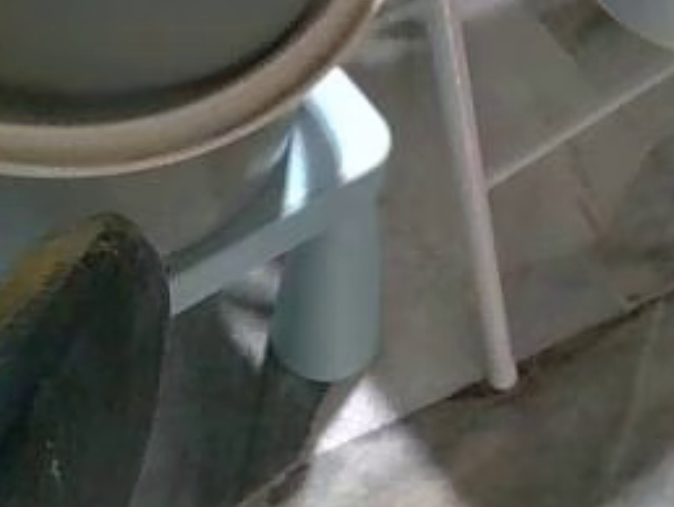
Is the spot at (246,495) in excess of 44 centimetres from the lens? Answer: Yes
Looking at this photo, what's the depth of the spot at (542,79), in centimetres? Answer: 84.1 centimetres
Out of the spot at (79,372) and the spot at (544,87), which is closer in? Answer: The spot at (79,372)
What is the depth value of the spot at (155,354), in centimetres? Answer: 10.2 centimetres
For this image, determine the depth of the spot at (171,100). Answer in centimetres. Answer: 40.7 centimetres
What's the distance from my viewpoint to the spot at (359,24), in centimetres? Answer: 44.1 centimetres
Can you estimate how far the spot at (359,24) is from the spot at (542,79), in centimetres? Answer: 43.2 centimetres
